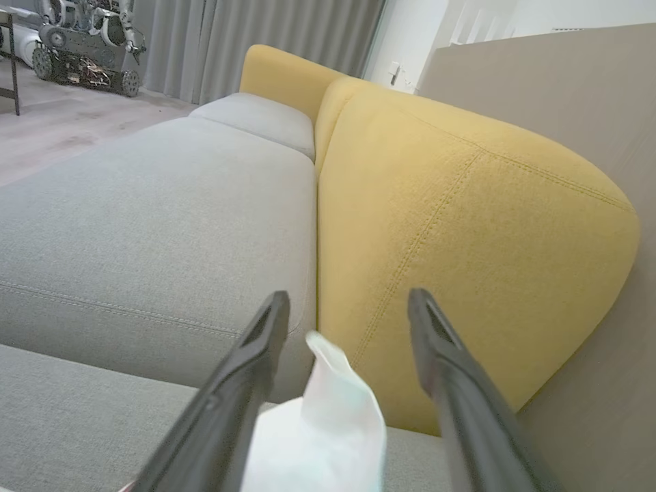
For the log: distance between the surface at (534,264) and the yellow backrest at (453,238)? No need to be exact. Around 4 in.
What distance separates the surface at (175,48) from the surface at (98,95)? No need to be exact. Around 37 in.
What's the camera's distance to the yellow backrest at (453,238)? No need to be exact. Around 13 in.
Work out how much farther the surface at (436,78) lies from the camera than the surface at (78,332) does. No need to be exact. Around 37 in.
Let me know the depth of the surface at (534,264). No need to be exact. Around 14 in.
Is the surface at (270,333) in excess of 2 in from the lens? Yes.
